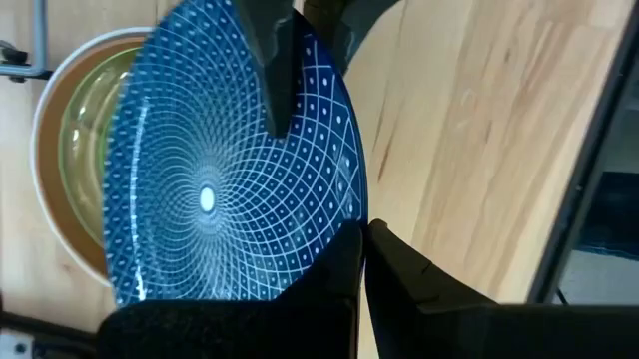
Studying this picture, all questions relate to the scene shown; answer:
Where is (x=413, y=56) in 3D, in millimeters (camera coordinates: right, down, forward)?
(63, -87, 223)

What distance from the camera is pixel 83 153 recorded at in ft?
0.79

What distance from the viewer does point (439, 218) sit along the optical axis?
0.794 ft

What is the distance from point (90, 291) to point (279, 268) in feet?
0.78

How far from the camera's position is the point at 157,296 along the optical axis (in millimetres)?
196

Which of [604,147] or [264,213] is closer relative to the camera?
[264,213]

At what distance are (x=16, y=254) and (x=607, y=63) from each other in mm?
486

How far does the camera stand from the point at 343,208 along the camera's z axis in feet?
0.40

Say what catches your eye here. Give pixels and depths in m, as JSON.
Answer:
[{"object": "brown bowl", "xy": [61, 171], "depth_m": 0.238}]

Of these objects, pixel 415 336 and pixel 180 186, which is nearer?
pixel 415 336

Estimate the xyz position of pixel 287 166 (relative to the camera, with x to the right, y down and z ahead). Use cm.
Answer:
(-1.6, -0.7, 14.2)

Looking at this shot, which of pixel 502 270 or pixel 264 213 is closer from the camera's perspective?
pixel 264 213

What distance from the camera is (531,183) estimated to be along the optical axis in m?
0.23

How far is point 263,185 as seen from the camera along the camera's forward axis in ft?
0.50

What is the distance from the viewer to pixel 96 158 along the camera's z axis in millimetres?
241

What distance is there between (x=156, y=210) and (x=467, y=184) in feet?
0.70

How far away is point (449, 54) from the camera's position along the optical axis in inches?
8.67

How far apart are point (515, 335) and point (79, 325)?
0.37 meters
